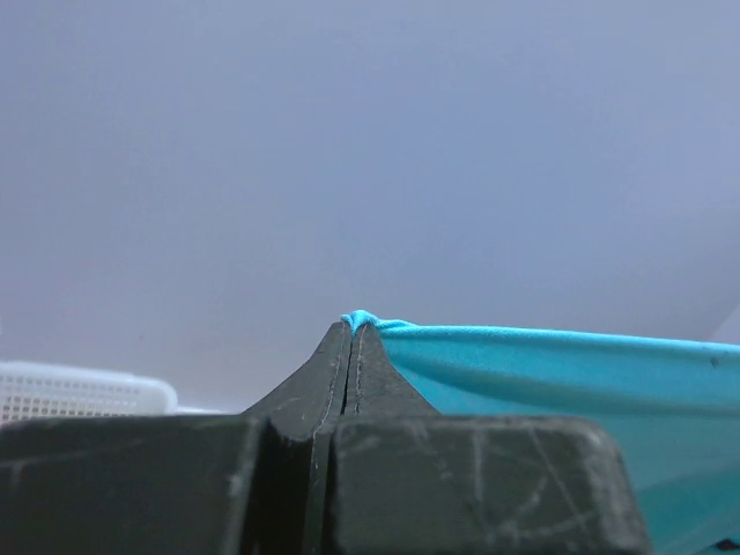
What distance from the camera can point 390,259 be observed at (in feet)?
2.208

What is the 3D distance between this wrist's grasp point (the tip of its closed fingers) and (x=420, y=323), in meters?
0.600

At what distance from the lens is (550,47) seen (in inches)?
22.10

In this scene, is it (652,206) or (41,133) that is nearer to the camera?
(41,133)

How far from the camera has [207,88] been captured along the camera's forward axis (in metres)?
0.521

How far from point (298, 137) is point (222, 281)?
233mm

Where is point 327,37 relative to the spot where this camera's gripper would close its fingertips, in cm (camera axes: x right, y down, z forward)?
(-4.6, -29.9, 36.6)

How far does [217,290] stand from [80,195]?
207 millimetres

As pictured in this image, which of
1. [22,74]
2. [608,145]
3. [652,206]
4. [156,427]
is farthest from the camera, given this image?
[652,206]

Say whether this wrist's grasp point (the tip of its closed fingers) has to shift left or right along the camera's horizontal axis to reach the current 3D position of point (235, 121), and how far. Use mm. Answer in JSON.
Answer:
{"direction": "left", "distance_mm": 161}

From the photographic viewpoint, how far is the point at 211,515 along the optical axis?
31 mm

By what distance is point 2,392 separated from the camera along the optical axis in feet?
1.958

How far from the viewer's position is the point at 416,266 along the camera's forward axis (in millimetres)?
687

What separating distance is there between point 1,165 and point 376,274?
0.484 meters

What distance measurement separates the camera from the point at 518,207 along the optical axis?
66.6 cm

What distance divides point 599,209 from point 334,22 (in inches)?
18.44

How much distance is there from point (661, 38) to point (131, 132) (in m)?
0.676

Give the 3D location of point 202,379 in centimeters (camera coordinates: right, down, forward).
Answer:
(-27.5, 15.5, 72.8)

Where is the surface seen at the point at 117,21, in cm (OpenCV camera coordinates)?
(-27.2, -27.9, 47.5)

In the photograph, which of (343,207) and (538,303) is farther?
(538,303)

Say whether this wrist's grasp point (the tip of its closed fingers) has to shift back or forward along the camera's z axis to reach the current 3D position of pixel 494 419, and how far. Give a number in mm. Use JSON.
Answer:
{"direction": "back", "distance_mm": 115}

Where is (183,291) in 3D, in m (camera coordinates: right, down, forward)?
(-0.272, 0.011, 0.644)

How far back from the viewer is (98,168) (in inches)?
21.41

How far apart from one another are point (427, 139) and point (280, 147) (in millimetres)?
190

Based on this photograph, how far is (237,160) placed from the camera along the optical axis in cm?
56.6

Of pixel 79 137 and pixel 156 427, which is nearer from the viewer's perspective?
pixel 156 427

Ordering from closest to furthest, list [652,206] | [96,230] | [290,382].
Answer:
[290,382] < [96,230] < [652,206]
